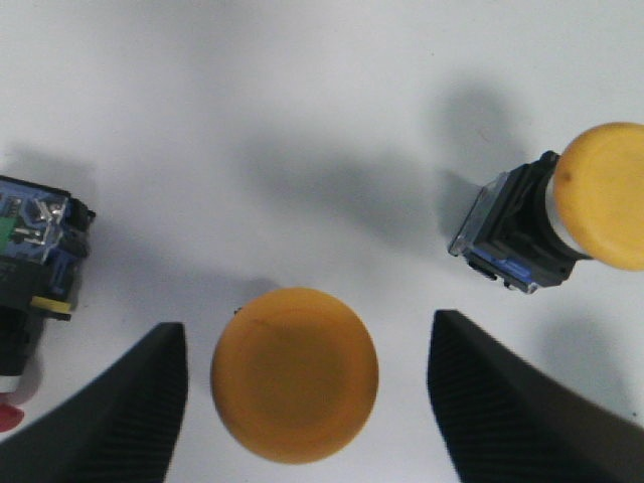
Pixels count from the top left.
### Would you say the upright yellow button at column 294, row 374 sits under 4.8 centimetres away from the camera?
No

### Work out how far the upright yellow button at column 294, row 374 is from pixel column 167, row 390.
3.0 centimetres

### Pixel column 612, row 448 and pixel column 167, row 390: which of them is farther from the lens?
Pixel column 167, row 390

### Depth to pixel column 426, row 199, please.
20.7 centimetres

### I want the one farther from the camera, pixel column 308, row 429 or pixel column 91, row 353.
Pixel column 91, row 353

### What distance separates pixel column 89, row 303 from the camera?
19.1 centimetres

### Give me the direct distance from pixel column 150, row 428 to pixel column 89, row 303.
11.5 centimetres

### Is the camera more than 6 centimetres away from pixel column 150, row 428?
Yes

